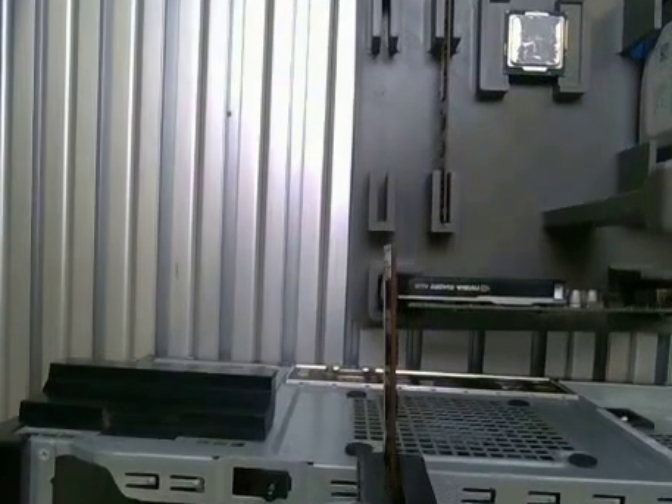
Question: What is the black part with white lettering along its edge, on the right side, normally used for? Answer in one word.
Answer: Graphics

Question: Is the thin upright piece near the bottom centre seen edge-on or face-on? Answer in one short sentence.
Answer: It is seen edge-on.

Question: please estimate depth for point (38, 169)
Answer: about 36.3 cm

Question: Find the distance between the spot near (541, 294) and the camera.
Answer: about 28.0 cm

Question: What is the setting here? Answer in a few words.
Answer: A metal computer chassis beside a ribbed wall

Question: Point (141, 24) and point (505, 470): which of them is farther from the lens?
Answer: point (141, 24)

